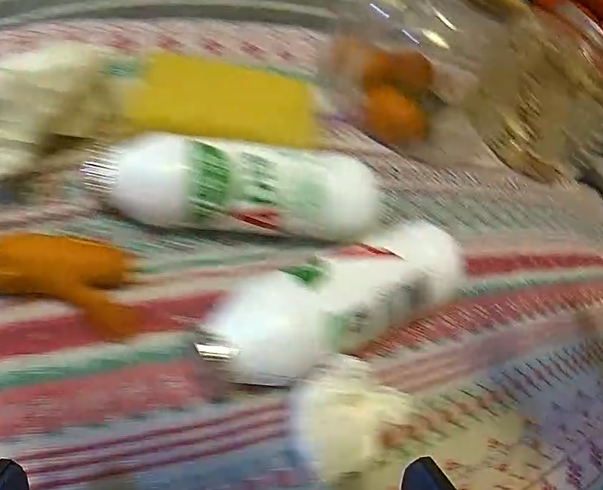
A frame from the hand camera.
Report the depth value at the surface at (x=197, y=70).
about 21.5 cm
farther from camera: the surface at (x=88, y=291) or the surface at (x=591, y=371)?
the surface at (x=591, y=371)
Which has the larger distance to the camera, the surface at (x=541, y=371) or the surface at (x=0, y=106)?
the surface at (x=541, y=371)
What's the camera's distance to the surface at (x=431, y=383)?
about 18.7 cm
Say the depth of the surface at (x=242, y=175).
about 17.3 cm
